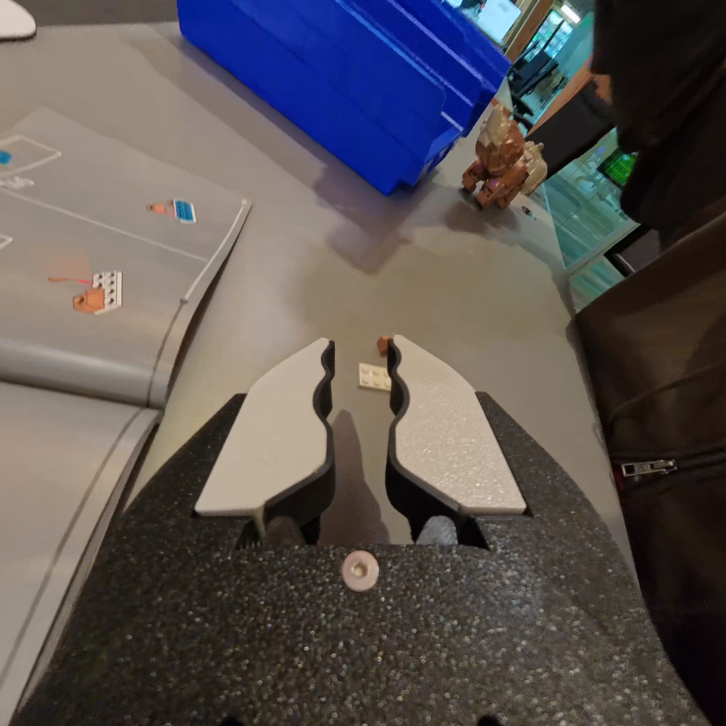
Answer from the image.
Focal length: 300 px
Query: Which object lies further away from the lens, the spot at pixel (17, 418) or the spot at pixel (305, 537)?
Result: the spot at pixel (305, 537)
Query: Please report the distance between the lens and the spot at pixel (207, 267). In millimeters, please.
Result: 163 millimetres
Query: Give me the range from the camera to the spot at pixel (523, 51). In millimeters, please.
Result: 4172 millimetres
